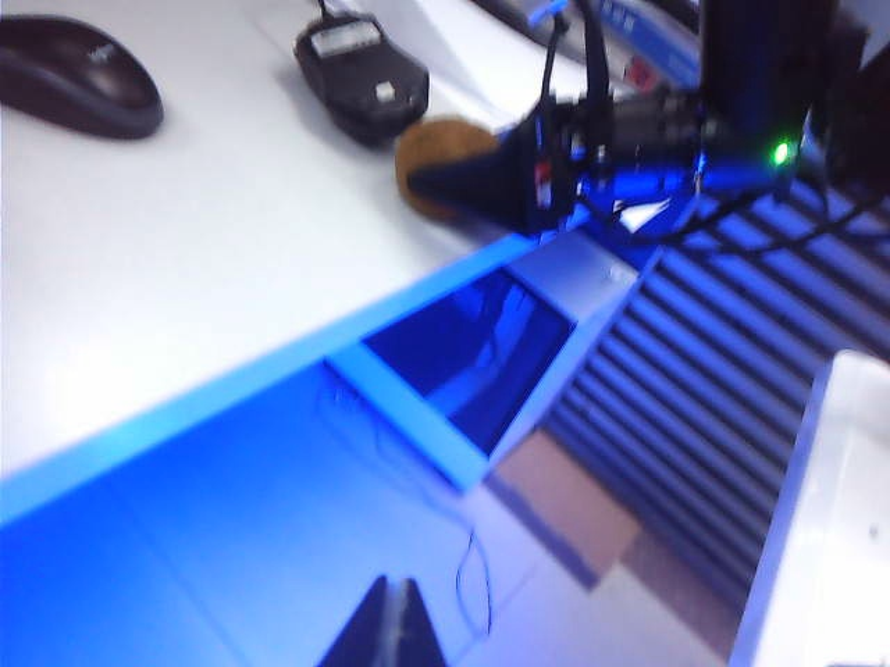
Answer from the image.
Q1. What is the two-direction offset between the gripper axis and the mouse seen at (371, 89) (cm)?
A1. 4.7 left / 2.2 up

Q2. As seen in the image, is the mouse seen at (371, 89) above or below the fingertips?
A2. above

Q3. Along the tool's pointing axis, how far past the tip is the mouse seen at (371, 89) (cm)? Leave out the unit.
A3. 35.3

